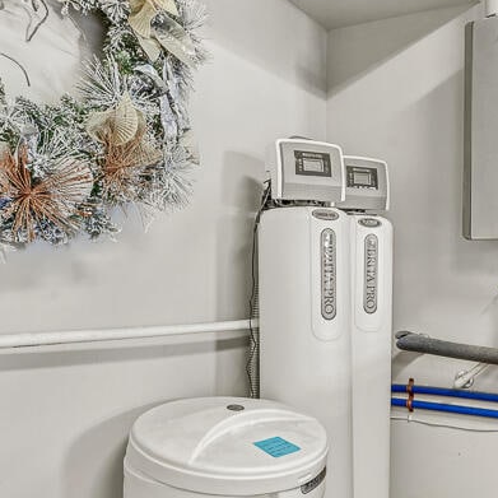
How far away from the viewer does the gray flexible duct hose at (461, 350) sit (m)? Round it.
2.1
Distance, the white plastic lid at (227, 445) to the gray flexible duct hose at (461, 350) (m)? Round it.
0.9
Can you see whether pixel (91, 41) or pixel (368, 94) is farther from the camera?
pixel (368, 94)
Estimate the distance between the camera and the white plastic lid at (227, 445). Answer in m. Round it.
1.4
Pixel (106, 190) — depth (m)? Round it.
1.4
For this image, is pixel (488, 93) less than 1 m away from the camera?
no
